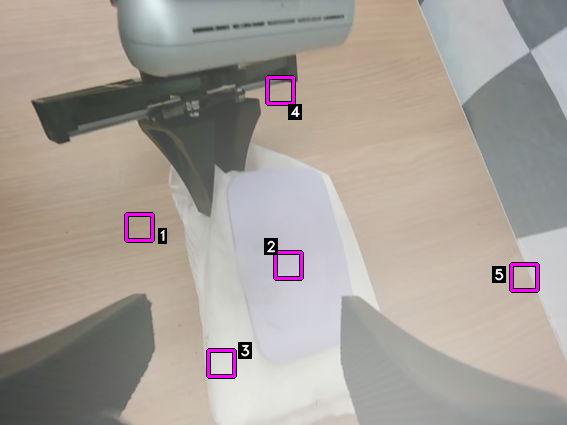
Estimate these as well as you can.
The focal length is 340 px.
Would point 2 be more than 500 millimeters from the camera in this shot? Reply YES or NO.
NO
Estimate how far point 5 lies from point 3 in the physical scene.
Around 305 millimeters
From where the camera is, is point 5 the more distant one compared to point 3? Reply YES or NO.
YES
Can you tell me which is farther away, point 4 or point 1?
Point 4
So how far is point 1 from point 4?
Around 178 millimeters
